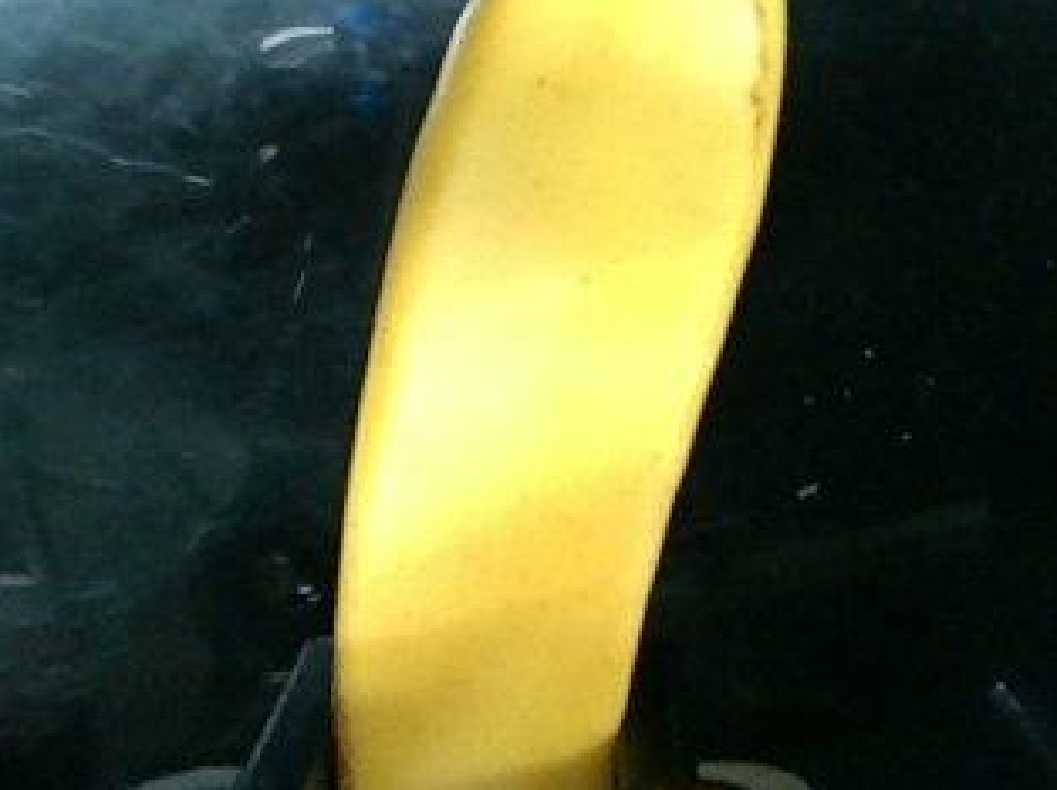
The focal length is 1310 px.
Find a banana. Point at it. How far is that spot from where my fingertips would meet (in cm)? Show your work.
Where the fingertips would meet: pixel (489, 715), depth ≈ 16.4 cm
Banana: pixel (585, 180), depth ≈ 12.5 cm
Ahead = object depth - fingertip depth = 12.5 - 16.4 = -3.9 cm
Right of the fingertips ≈ 1.2 cm
Down from the fingertips ≈ -6.6 cm
Straight-line distance = √(ahead² + right² + down²) = √((-3.9)² + 1.2² + (-6.6)²) = 7.8 cm
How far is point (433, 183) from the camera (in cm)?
12.8
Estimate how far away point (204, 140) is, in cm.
18.5
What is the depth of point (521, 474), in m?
0.128
